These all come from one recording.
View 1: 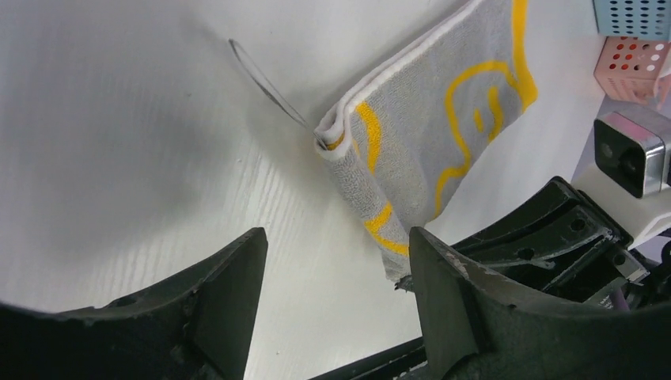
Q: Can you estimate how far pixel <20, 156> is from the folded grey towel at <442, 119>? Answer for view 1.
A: 243 millimetres
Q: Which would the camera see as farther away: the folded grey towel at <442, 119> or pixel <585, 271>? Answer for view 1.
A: The folded grey towel at <442, 119>
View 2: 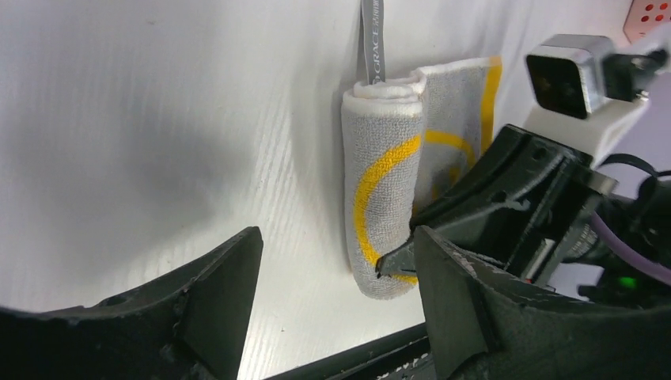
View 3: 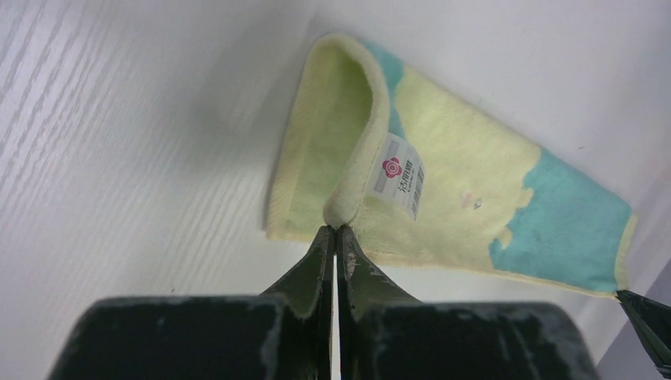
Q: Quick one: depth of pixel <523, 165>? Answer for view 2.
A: 198 millimetres
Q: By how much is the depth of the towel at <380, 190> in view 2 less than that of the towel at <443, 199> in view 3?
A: 76 millimetres
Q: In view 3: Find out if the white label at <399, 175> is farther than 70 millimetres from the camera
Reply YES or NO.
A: YES
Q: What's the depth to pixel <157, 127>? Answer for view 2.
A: 126 millimetres
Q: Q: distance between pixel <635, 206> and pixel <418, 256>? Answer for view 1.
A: 158 millimetres
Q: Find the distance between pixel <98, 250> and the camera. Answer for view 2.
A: 126 millimetres
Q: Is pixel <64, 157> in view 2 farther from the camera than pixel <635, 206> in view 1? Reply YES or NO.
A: NO
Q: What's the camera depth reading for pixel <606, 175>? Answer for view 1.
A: 216 millimetres
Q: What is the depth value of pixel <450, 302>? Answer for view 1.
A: 92 millimetres
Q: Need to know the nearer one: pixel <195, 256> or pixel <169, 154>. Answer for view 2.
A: Pixel <169, 154>
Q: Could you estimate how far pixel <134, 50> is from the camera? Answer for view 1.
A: 118 millimetres
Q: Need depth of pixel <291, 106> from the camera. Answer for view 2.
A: 163 millimetres
